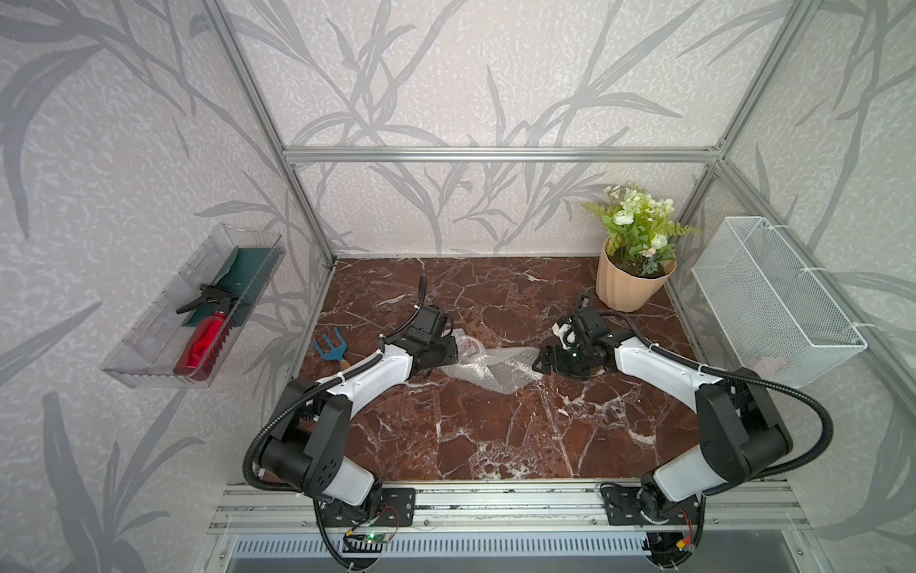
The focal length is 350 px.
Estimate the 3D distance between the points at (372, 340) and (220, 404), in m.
0.37
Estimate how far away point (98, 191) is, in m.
0.52
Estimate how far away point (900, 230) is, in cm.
57.9
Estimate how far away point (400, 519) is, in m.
0.73
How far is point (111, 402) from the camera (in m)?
0.54
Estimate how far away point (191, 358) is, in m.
0.57
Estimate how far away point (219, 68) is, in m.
0.76
